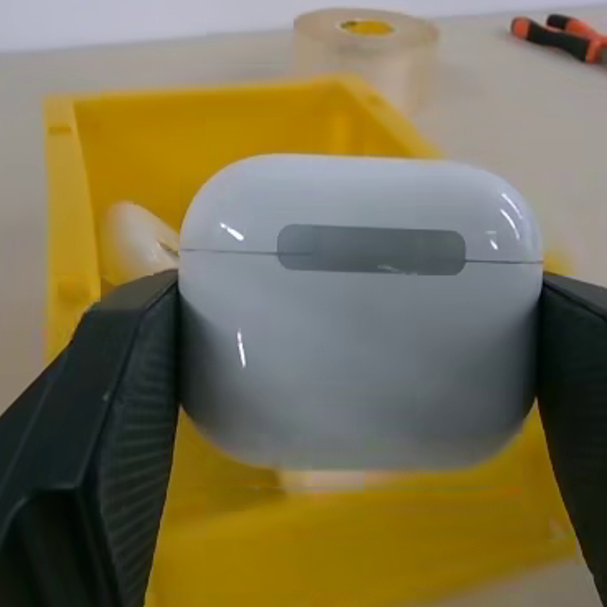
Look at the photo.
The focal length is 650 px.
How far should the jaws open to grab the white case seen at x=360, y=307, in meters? 0.049 m wide.
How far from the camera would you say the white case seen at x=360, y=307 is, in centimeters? About 8.7 cm from the camera.
